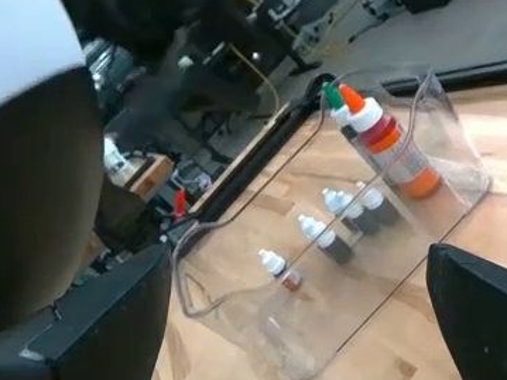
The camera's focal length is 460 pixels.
sideways move needed to align with the bottle @ (383, 134) (meters)? No need to be exact.

0.08 to the right

Where along the depth axis is the bottle @ (383, 134), counting from the camera (meters)? No need to be exact. Digits only.

0.38

